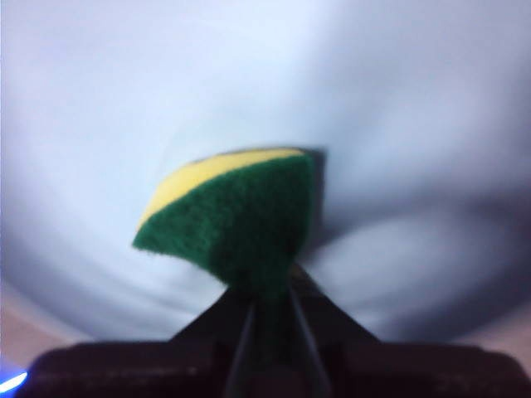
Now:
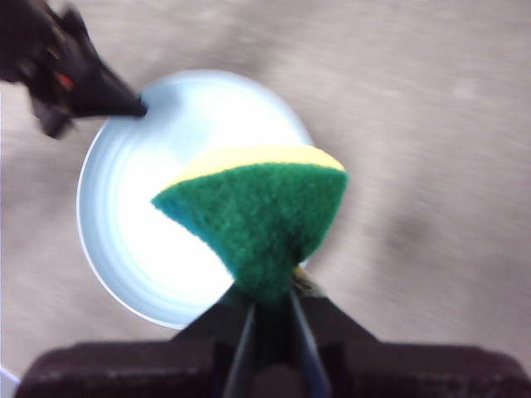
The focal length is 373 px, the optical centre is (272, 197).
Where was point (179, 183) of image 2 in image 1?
moved
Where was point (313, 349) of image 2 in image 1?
on the gripper
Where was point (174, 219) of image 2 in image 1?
moved
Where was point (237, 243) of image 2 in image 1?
moved
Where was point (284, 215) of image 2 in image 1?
moved
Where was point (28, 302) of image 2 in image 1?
out of view
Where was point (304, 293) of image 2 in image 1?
on the gripper
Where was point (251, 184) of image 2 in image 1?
moved
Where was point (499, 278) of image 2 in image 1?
out of view
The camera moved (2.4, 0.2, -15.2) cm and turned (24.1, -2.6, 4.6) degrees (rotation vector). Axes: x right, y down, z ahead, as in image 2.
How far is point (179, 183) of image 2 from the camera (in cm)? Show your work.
Same point in image 1: it moved, so can't triangulate
Depth ≈ 10.7 cm
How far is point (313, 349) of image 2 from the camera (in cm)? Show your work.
Same point in image 1: it moves with the camera, so can't triangulate
Depth ≈ 7.4 cm
